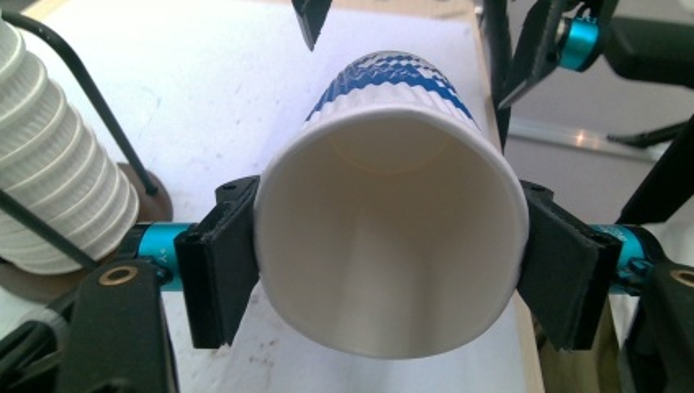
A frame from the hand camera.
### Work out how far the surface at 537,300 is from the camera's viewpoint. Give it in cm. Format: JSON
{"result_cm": 7.6}

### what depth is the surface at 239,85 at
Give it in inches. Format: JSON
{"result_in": 13.7}

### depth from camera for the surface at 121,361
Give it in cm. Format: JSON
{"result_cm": 4.8}

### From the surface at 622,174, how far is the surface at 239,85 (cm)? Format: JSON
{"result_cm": 123.2}

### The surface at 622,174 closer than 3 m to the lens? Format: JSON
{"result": true}

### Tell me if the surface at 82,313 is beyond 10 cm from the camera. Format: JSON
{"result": false}

